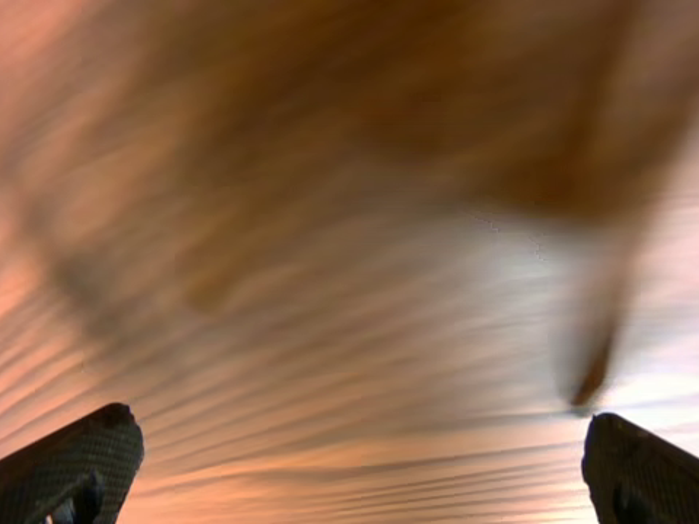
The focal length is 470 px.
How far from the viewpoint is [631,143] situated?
63mm

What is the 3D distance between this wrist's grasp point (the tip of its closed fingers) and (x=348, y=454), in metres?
0.033

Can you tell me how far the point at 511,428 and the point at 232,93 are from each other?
90 millimetres

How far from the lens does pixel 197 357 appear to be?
10.8 centimetres

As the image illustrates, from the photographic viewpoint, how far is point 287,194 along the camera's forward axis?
0.078 m

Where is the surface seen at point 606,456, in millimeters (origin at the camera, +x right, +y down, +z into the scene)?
(48, 36, 86)

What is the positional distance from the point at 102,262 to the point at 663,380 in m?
0.112

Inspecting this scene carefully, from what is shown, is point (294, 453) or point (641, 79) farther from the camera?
point (294, 453)

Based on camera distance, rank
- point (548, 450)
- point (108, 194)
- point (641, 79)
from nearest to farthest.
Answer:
point (641, 79) < point (108, 194) < point (548, 450)

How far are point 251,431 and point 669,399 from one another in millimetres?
97

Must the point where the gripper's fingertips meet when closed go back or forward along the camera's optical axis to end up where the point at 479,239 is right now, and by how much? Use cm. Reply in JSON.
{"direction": "back", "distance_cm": 1.9}

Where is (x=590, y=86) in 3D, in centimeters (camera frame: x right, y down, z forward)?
(3.1, -2.3, 6.0)

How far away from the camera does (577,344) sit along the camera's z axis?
0.286 feet

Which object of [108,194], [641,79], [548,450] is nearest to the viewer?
[641,79]

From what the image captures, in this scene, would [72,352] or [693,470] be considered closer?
[693,470]

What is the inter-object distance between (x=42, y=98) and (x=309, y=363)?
0.222 feet

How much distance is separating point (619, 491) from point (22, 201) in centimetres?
12.0

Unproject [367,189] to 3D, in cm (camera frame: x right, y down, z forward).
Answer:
(0.3, -1.1, 7.5)

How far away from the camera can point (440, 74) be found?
62 millimetres

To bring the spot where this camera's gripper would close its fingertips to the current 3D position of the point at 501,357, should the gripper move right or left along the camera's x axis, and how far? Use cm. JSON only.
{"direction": "right", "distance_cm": 2.8}

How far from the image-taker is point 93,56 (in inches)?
2.69

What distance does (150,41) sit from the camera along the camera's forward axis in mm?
66

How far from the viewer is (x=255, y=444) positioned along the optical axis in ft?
0.421

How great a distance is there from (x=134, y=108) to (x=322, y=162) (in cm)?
3.0

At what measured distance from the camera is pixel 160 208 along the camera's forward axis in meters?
0.084

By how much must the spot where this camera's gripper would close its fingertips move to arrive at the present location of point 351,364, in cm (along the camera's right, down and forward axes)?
(-0.1, -1.2, 0.6)
